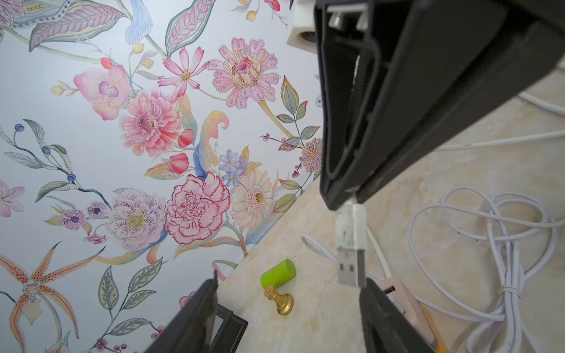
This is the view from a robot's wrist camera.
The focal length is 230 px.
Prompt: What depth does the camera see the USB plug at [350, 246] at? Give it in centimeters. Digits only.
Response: 8.5

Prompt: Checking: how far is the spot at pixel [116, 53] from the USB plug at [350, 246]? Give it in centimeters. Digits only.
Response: 52.7

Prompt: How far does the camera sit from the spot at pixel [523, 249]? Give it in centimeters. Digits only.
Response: 21.6

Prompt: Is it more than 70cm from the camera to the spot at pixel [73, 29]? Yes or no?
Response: No.

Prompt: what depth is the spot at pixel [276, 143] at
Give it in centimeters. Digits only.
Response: 55.2

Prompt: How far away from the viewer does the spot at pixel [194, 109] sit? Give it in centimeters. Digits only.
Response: 48.1

